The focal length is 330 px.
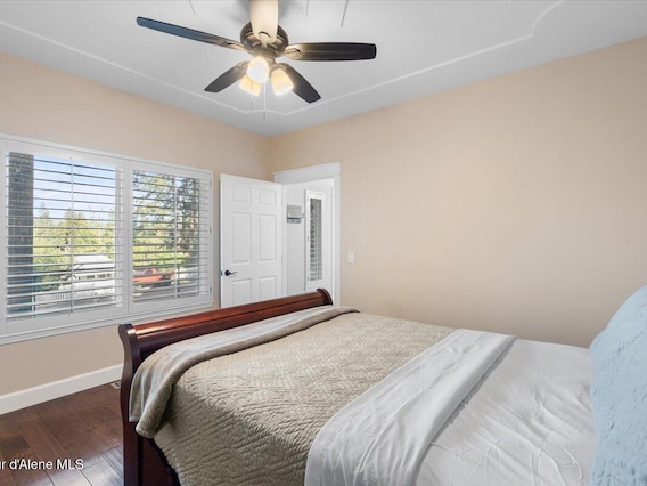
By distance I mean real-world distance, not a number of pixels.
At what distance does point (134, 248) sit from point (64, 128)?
3.75ft

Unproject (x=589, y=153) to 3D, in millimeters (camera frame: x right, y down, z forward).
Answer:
(1955, -658, 2371)

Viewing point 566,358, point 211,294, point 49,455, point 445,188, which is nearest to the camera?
point 566,358

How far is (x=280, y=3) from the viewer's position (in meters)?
1.95

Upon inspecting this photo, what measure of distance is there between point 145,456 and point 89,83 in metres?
3.02

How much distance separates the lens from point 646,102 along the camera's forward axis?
7.18 feet

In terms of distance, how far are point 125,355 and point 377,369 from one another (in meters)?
1.20

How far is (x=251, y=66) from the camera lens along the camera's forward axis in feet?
6.08

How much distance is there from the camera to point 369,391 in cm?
120

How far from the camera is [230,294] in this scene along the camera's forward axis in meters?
3.74

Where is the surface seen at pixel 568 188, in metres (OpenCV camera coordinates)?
(1.86, -0.41, 2.44)

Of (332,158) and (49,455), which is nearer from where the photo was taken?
(49,455)

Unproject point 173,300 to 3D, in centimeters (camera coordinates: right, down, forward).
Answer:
(-156, 60, 347)

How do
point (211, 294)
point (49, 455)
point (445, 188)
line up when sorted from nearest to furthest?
1. point (49, 455)
2. point (445, 188)
3. point (211, 294)

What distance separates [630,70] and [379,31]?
177cm

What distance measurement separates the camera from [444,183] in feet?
9.96

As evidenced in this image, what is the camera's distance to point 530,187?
2.60 meters

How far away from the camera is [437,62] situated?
259 centimetres

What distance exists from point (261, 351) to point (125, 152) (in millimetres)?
2600

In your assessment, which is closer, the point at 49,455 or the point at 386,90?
the point at 49,455

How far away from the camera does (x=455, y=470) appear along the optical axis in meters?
0.81

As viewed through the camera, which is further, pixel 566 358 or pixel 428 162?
pixel 428 162

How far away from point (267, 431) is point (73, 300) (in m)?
2.63
